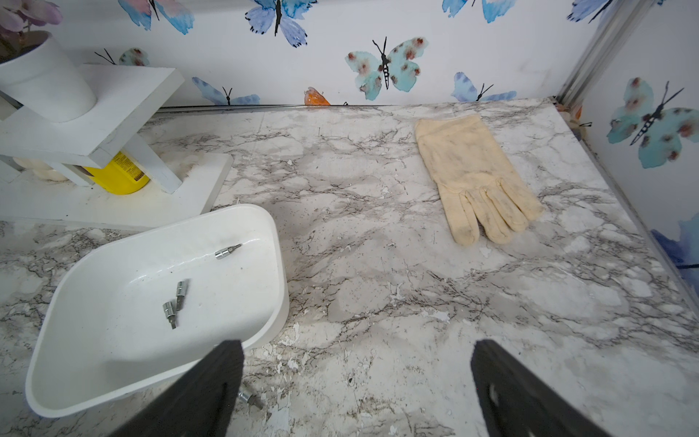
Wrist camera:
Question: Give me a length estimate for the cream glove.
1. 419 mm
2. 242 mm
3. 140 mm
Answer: 2

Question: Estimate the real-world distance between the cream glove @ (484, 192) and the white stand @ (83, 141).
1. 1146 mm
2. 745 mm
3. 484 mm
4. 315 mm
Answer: 3

